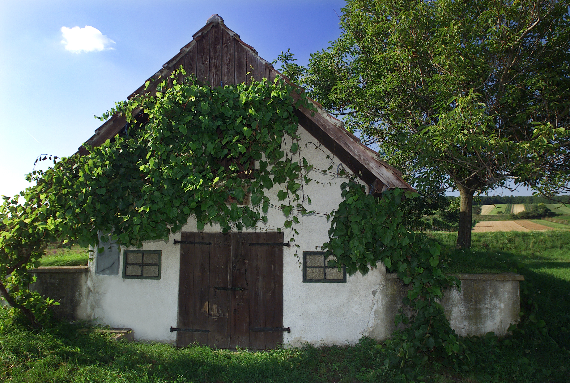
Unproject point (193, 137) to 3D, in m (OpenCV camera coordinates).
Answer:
(-1.25, -0.75, 4.07)

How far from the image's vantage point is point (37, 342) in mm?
4176

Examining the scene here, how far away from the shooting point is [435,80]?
24.5 ft

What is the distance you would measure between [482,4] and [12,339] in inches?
437

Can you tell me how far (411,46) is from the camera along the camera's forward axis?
7.74 meters

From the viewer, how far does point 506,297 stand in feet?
15.6

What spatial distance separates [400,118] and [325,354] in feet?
23.6

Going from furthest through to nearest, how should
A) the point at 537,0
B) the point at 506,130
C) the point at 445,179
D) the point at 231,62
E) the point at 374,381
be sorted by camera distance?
the point at 445,179, the point at 506,130, the point at 537,0, the point at 231,62, the point at 374,381

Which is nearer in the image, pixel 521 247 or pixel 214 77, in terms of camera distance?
pixel 214 77

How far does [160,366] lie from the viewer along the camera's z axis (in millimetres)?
3969

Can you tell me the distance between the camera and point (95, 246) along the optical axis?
5.02m

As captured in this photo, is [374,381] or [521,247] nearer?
[374,381]

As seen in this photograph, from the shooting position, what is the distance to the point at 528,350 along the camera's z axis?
4.51 metres

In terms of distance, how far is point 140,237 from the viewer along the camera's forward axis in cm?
427

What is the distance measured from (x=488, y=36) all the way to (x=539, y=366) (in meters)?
7.08

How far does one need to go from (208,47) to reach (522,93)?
7.38 meters

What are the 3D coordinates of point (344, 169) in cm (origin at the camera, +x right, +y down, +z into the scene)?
(96, -36, 480)

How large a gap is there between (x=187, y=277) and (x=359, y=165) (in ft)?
11.0

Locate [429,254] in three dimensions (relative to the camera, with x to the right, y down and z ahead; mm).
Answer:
(2041, 891, 4195)

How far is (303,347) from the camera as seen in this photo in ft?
15.1

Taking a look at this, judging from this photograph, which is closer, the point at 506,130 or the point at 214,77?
the point at 214,77

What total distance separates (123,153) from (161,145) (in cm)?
68

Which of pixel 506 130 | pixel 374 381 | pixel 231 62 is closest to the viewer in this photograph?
pixel 374 381
